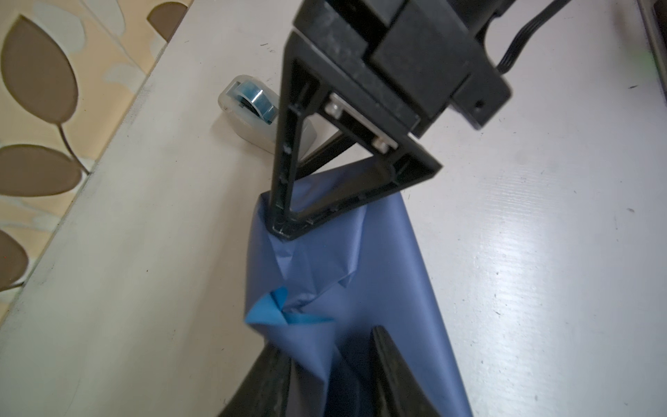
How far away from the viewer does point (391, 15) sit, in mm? Approximately 60 mm.
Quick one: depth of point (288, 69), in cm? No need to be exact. Close to 7 cm.
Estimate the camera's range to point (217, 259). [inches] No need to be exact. 10 in.
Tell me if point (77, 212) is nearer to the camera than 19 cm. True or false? false
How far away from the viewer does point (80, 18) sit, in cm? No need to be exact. 34 cm.
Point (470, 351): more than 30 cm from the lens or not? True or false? false
